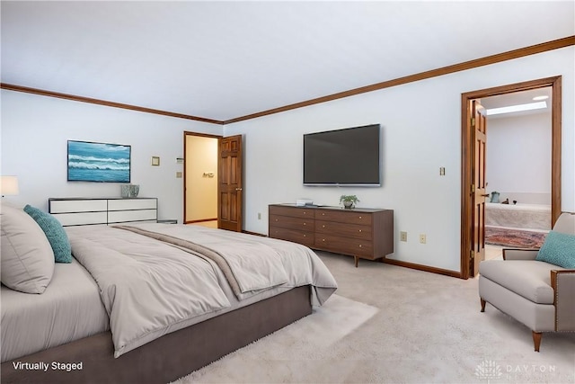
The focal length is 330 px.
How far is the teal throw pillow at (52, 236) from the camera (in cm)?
191.3
